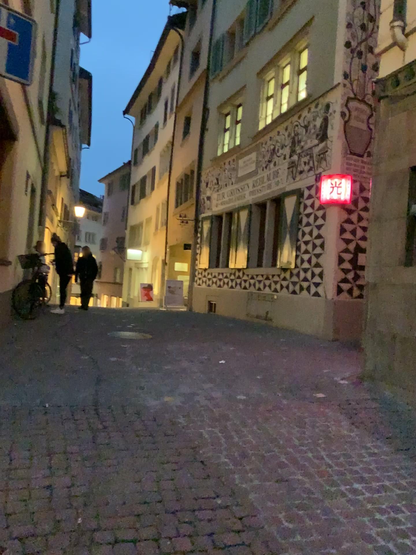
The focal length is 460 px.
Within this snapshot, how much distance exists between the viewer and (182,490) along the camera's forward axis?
2.60 meters

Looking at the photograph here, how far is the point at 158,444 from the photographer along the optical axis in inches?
125

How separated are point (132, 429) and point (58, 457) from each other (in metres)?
0.67

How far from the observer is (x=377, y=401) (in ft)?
15.4

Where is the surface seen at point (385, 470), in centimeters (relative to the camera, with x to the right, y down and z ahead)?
(120, 134, 310)

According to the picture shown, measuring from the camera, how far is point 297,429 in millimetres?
3715

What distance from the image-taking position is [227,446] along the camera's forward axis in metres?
3.26

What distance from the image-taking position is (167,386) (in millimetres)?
4566

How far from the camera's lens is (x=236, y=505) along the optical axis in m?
2.52

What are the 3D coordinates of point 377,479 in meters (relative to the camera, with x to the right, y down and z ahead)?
(1.10, 1.34, 2.96)

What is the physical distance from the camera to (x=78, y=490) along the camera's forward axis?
2447 mm

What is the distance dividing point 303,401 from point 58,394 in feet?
7.54

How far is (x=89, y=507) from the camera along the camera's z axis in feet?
7.56

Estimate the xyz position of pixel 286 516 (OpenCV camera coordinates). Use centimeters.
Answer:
(43, 132, 248)
